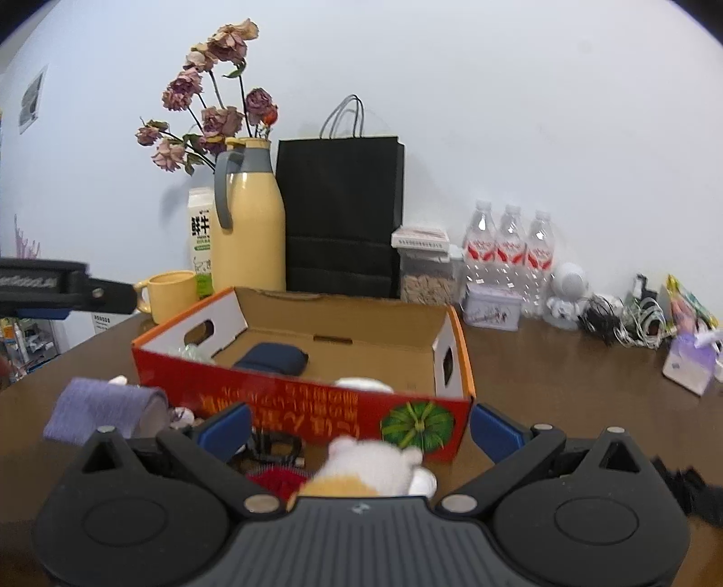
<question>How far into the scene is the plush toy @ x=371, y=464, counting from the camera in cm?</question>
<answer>19.2 cm</answer>
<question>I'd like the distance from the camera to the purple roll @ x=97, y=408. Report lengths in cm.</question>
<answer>19.4 cm</answer>
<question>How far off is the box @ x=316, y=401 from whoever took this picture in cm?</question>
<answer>25.9 cm</answer>
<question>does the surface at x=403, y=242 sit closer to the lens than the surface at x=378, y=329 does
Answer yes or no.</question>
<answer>no</answer>
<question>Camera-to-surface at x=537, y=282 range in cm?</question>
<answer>61.0 cm</answer>
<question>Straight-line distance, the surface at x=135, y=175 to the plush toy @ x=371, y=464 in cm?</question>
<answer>110.1 cm</answer>
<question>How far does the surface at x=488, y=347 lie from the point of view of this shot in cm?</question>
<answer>50.1 cm</answer>
